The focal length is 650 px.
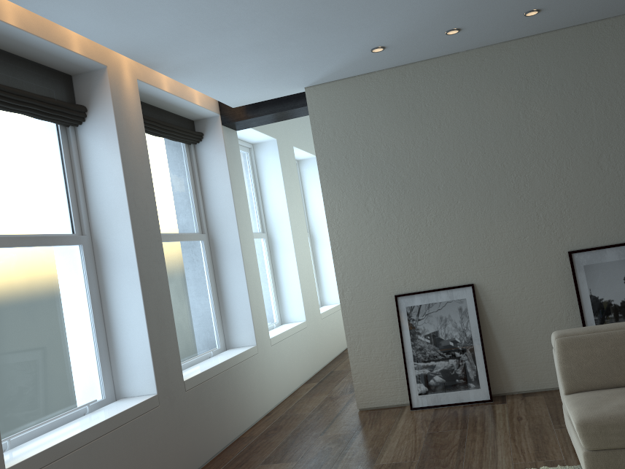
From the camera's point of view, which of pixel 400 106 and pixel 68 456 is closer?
pixel 68 456

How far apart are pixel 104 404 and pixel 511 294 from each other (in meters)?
3.35

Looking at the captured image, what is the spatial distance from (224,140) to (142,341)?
261 centimetres

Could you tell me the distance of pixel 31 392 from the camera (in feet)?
12.6

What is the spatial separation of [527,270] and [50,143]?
386 centimetres

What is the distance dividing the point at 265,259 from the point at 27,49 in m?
4.37

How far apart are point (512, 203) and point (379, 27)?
1924 millimetres

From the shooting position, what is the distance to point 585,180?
533 centimetres

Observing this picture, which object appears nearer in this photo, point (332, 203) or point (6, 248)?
point (6, 248)

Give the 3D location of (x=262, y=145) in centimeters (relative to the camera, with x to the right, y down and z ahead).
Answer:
(-64, -113, 827)

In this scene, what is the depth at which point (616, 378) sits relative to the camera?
3.73m

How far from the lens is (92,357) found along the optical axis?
4.45 metres

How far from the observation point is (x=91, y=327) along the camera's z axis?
4.49 metres

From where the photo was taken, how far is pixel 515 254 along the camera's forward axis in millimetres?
5483

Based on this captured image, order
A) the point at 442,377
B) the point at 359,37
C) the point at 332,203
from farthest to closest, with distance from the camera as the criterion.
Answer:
the point at 332,203 → the point at 442,377 → the point at 359,37

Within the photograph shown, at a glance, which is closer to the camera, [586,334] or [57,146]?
[586,334]

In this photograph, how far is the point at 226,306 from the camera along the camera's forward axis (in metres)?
6.50

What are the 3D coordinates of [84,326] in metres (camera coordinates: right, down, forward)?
(-1.53, 0.62, 4.43)

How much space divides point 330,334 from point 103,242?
4.96 meters

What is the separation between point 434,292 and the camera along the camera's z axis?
18.5 ft

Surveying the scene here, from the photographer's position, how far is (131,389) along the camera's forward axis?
4.58m

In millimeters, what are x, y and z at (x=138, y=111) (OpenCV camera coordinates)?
(-1313, -930, 4928)

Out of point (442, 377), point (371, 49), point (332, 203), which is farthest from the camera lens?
point (332, 203)
